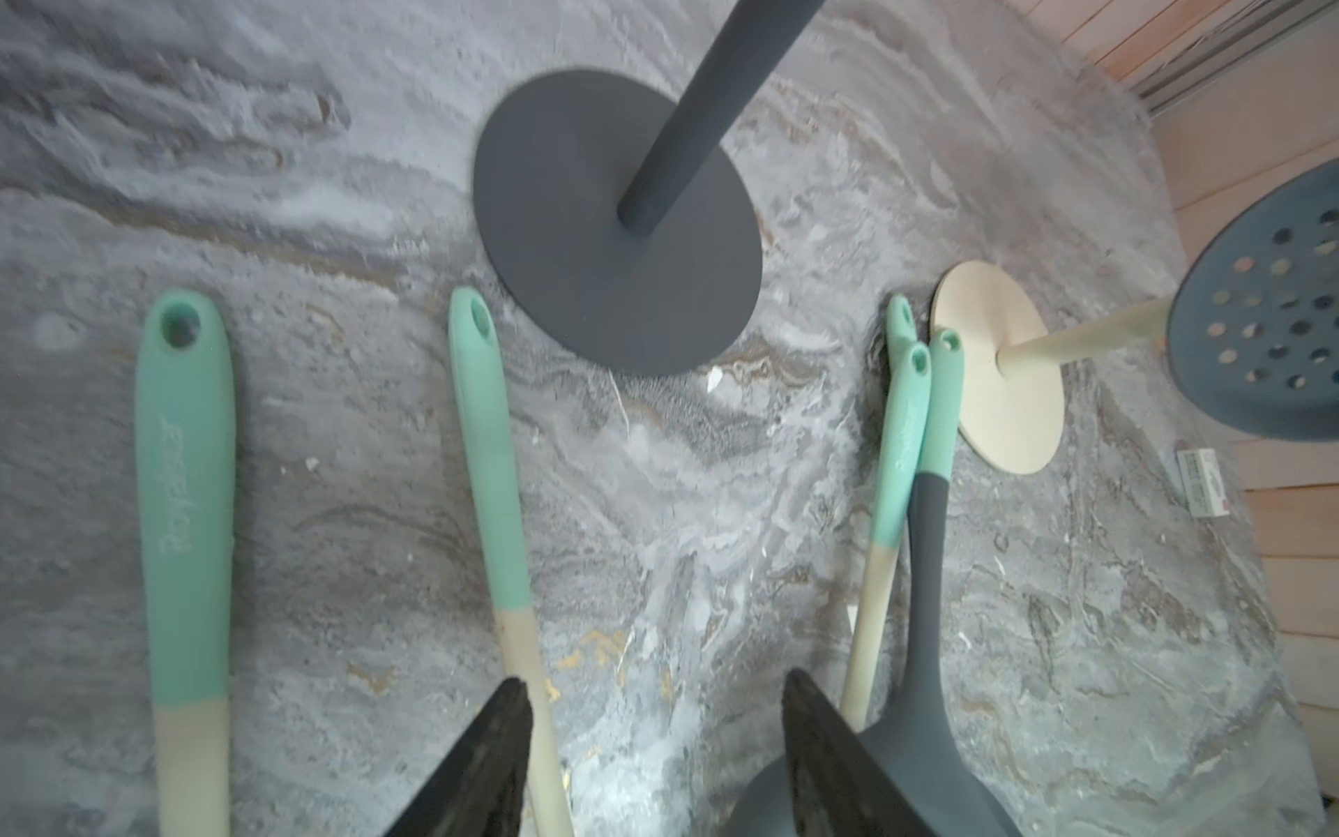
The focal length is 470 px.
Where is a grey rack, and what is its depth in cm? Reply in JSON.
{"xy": [616, 240], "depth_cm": 20.8}
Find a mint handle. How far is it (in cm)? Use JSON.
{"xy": [489, 449], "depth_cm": 16.0}
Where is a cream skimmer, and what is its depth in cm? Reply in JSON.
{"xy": [517, 623], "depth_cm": 15.6}
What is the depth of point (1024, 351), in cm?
29.7
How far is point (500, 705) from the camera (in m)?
0.081
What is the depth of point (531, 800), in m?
0.154
